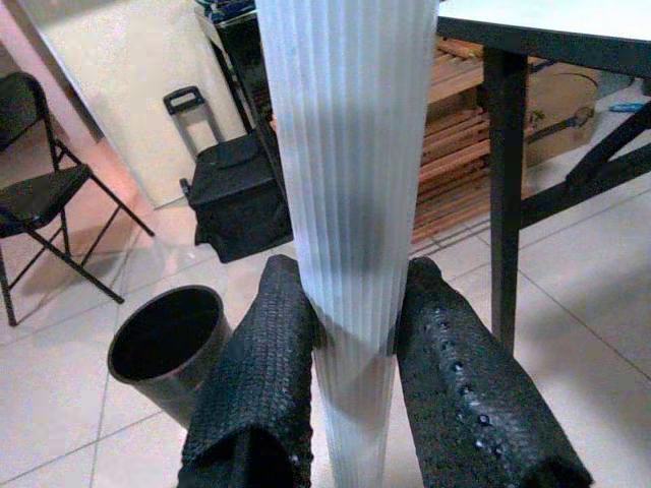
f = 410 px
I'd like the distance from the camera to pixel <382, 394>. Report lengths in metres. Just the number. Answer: 0.105
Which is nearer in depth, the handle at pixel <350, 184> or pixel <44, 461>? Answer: handle at pixel <350, 184>
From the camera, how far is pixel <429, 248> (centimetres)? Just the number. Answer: 112.9
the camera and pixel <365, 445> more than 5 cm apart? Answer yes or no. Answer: yes
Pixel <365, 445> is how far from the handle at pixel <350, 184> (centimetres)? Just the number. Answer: 9.4
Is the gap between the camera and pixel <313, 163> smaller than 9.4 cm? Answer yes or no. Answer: yes
